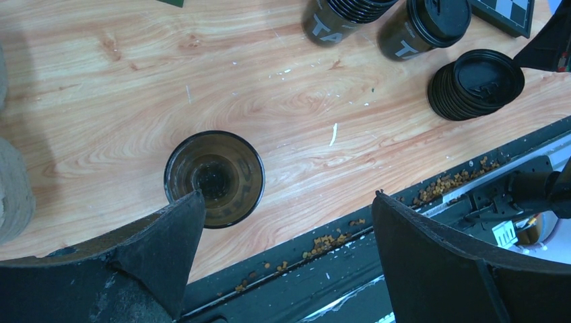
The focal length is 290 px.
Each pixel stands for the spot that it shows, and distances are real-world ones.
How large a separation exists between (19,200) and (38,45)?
176 mm

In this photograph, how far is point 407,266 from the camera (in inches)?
4.15

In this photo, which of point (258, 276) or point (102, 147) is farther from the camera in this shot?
point (258, 276)

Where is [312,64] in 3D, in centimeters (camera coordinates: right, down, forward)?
(3.1, -13.8, 40.4)

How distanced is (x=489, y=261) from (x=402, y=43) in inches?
15.19

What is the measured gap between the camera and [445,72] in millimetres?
423

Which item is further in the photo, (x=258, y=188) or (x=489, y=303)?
(x=258, y=188)

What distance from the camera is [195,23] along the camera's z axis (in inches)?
14.12

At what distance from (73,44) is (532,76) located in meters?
0.732

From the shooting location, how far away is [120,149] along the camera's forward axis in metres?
0.323

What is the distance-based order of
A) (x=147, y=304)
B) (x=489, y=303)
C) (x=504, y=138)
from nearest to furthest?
(x=489, y=303)
(x=147, y=304)
(x=504, y=138)

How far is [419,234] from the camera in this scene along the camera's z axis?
9.6cm

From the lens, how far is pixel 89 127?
315mm

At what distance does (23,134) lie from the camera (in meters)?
0.297

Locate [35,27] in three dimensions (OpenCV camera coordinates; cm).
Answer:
(-27.2, -14.5, 30.7)

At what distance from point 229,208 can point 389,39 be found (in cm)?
32.7

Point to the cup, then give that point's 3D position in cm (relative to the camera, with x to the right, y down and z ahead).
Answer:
(215, 177), at (-6.8, 1.2, 26.3)

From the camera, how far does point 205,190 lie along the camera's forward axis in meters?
0.259
